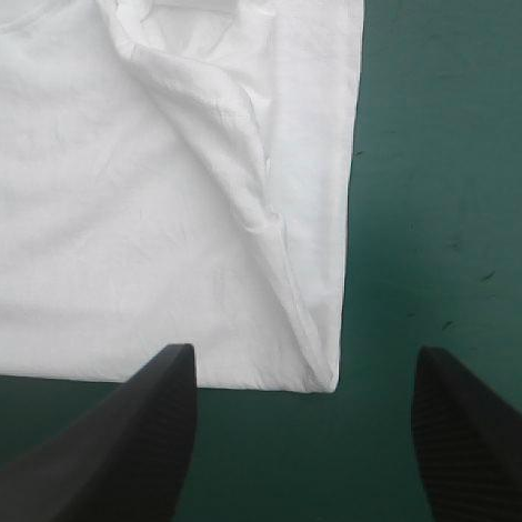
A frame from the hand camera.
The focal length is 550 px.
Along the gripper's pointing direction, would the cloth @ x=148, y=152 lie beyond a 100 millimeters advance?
yes

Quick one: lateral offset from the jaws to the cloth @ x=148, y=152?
From here, 8.4 centimeters to the left.

